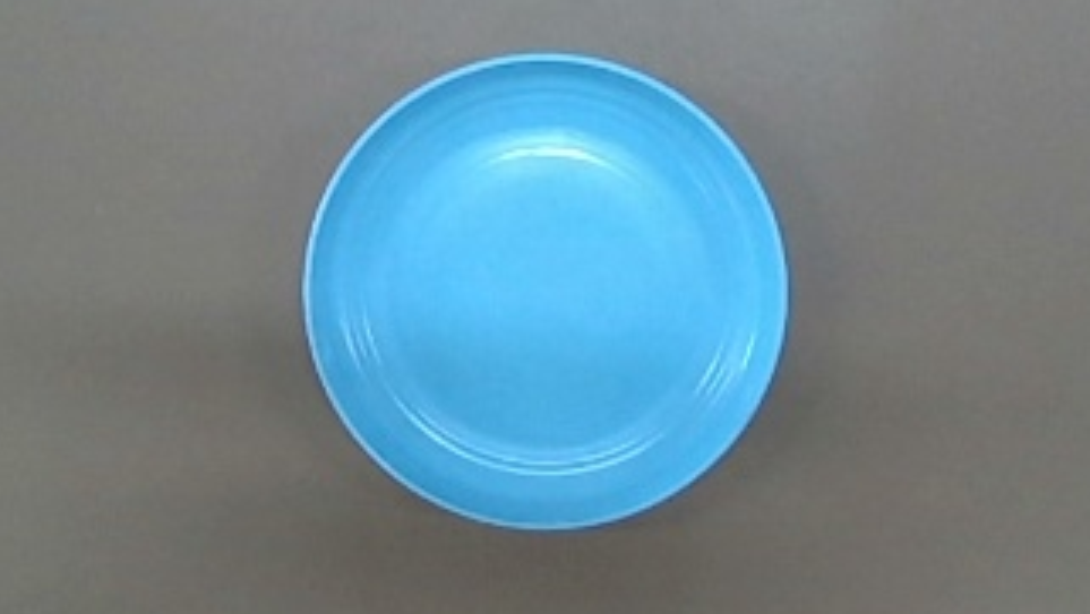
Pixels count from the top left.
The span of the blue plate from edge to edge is 19.5 cm.
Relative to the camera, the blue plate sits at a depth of 55.6 cm.
